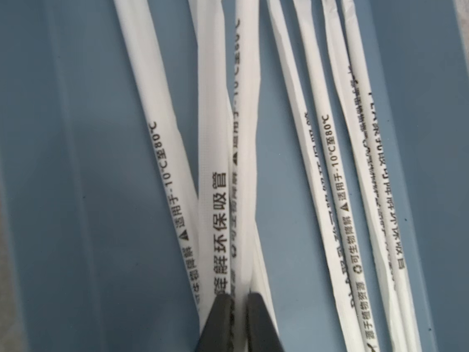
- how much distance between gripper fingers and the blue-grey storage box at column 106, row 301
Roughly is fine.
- approximately 2 inches
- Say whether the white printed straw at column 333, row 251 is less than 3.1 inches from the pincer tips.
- yes
